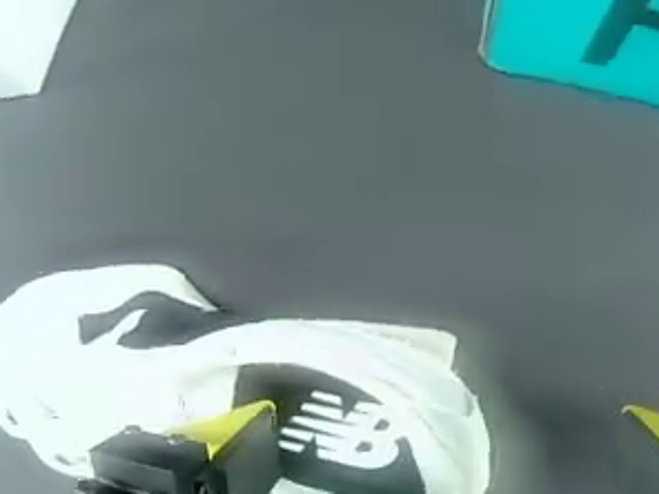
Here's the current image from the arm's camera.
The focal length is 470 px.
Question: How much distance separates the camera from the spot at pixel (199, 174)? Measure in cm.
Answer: Its depth is about 26.3 centimeters.

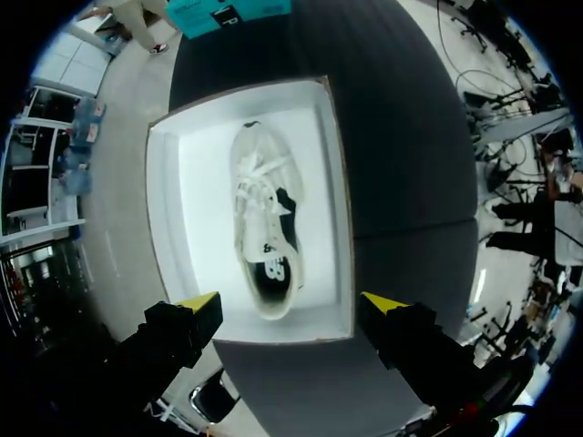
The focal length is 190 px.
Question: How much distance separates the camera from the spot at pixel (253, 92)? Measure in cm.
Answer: Its depth is about 22.1 centimeters.

